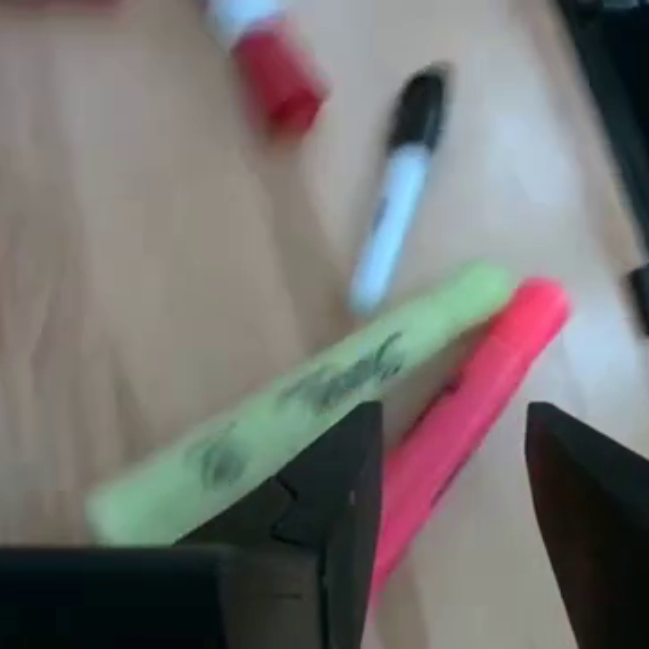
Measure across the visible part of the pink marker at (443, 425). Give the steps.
Physical size ≈ 1.6 cm
Edges: (425, 413), (475, 448)
Apparent size = √((475 - 425)² + (448 - 413)²) = 61 px
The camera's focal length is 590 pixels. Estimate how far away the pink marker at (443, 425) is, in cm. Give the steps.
Depth = focal length · physical size / apparent size = 590 · 1.6 / 61 = 15.5 cm
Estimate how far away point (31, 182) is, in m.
0.13
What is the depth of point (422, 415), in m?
0.15
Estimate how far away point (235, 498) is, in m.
0.12
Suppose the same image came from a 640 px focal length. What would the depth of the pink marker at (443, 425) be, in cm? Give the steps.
Depth = focal length · physical size / apparent size = 640 · 1.6 / 61 = 16.8 cm
